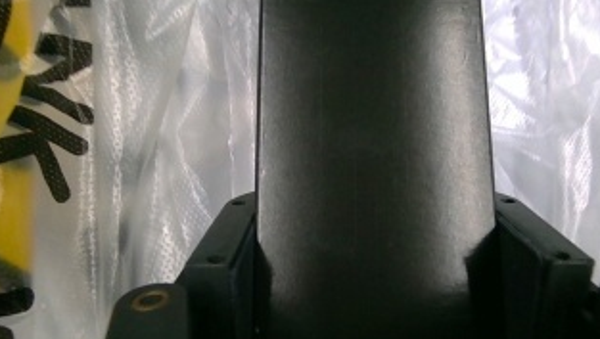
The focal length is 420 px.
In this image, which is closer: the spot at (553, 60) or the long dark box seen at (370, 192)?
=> long dark box seen at (370, 192)
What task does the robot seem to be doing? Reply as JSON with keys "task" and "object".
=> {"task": "grasping or holding an item", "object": "long dark box-like item"}
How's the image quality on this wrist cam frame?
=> Slightly soft and grainy, with glare on the plastic
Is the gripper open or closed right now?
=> Partly open, with something between the jaws
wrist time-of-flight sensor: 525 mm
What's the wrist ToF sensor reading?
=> 525 mm
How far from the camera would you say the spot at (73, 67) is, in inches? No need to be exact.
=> 5
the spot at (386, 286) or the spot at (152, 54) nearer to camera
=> spot at (386, 286)
